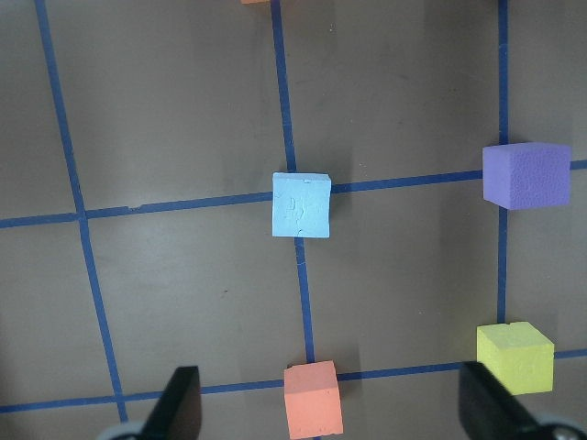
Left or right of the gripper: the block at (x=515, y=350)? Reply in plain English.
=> Hmm, right.
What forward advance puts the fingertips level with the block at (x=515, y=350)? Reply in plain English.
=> Roughly 0.295 metres ahead of the tips.
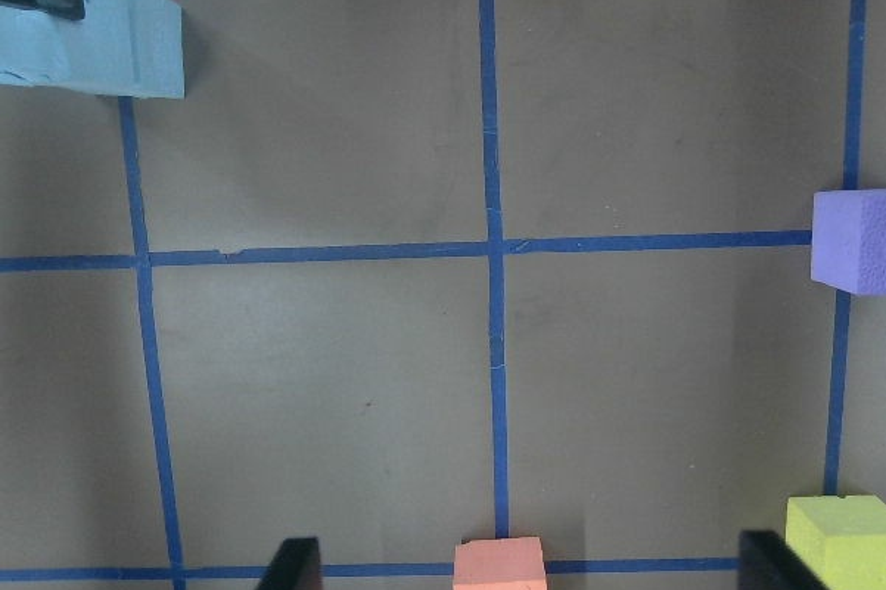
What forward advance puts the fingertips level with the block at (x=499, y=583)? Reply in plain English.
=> Roughly 0.269 metres ahead of the tips.
